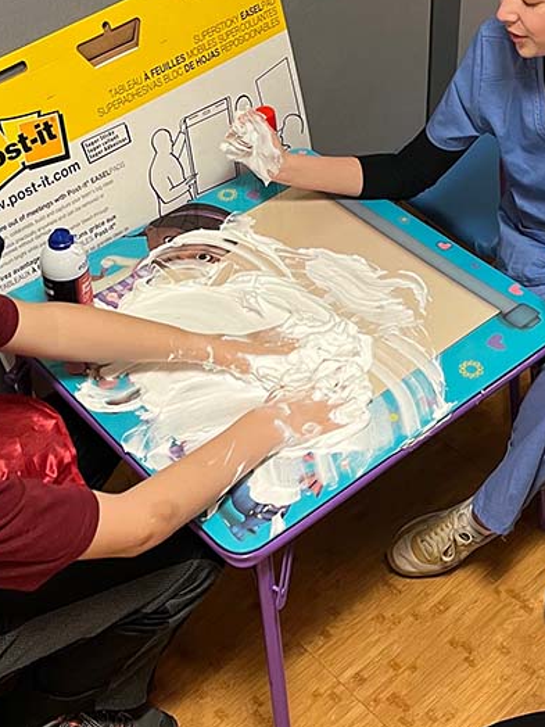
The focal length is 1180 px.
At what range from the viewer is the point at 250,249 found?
1878mm

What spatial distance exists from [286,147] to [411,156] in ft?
0.77

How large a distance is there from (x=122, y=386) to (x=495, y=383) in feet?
1.71

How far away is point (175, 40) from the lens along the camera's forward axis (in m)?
1.88

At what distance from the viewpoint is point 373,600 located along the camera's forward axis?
209cm

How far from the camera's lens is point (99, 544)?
1440 mm

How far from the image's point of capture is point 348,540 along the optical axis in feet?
7.15

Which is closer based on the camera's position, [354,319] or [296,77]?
[354,319]

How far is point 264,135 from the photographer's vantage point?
1.94 m

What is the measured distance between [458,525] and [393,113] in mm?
887

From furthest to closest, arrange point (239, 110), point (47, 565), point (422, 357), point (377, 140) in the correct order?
point (377, 140) → point (239, 110) → point (422, 357) → point (47, 565)

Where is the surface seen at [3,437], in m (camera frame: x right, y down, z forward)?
(-0.36, 0.10, 1.63)

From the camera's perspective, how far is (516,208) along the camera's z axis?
2022 millimetres

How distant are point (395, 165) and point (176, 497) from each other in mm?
765

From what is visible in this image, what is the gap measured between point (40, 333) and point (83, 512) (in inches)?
12.4

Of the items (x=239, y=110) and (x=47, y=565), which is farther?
(x=239, y=110)

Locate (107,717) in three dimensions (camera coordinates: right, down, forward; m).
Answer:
(-0.25, 0.54, 1.87)

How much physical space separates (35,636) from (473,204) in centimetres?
117

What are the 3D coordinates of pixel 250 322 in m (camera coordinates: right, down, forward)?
(-0.03, -0.06, 1.75)

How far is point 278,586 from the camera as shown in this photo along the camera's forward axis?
162cm

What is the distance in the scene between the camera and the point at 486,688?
1976 mm

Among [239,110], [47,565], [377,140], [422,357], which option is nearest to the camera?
[47,565]
